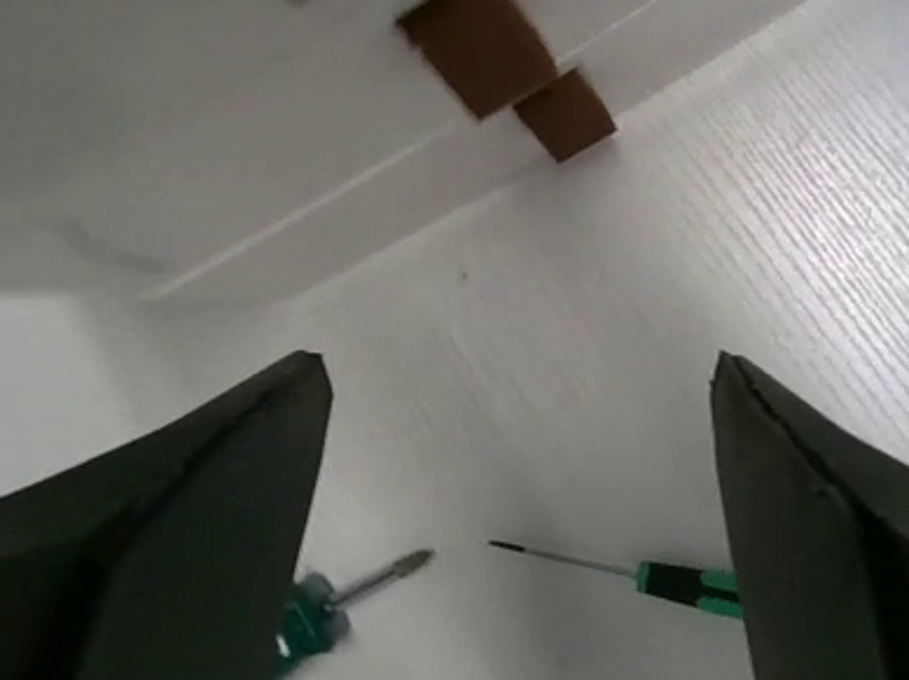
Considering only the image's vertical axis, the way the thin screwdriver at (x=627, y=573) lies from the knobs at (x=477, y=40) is down.
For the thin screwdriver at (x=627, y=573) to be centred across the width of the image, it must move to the left.
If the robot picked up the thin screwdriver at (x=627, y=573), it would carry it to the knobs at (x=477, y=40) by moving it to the left in the frame.
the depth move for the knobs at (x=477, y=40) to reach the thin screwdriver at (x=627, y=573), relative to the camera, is farther
